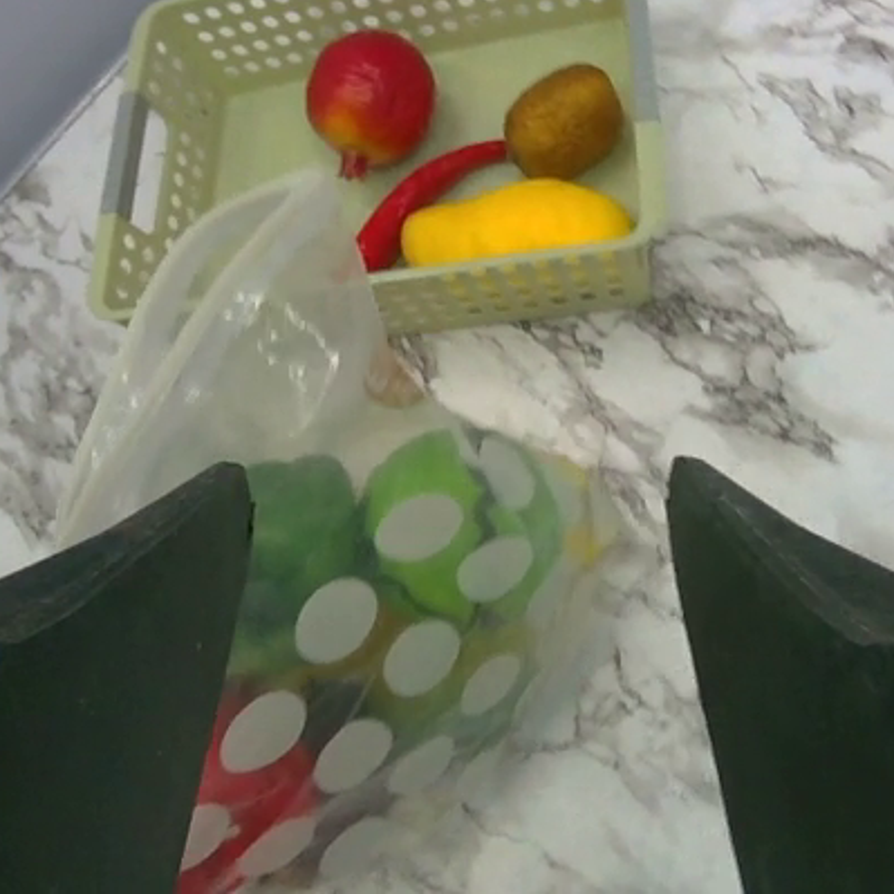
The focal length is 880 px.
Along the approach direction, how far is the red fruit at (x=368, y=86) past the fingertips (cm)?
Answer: 33.8 centimeters
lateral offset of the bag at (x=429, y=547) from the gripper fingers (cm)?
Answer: left 1.4 centimeters
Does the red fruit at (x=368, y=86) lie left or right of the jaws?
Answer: left
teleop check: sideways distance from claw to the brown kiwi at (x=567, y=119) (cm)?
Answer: right 4.8 centimeters
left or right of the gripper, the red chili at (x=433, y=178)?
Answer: left
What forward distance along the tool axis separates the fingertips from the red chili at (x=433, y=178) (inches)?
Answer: 12.4 inches
